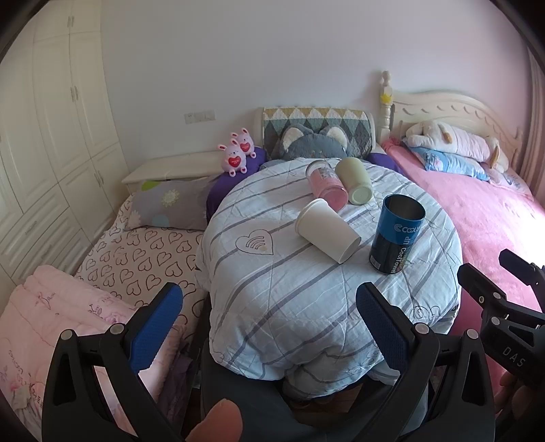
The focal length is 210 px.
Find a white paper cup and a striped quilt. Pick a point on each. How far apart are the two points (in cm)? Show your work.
White paper cup: pixel (318, 223), depth ≈ 31.5 cm
Striped quilt: pixel (284, 317), depth ≈ 26.2 cm
Offset across the image ≈ 13.8 cm
Depth offset = 31.5 - 26.2 = 5.3 cm
Total distance = √(offset across the image² + depth offset²) = √(13.8² + 5.3²) = 14.8 cm
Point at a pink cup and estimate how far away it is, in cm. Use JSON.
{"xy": [326, 186], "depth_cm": 39.1}
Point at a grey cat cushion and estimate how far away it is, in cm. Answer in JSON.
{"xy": [298, 141], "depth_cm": 108.1}
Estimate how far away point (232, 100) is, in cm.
128.1
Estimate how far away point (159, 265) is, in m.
0.916
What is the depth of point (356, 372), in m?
0.254
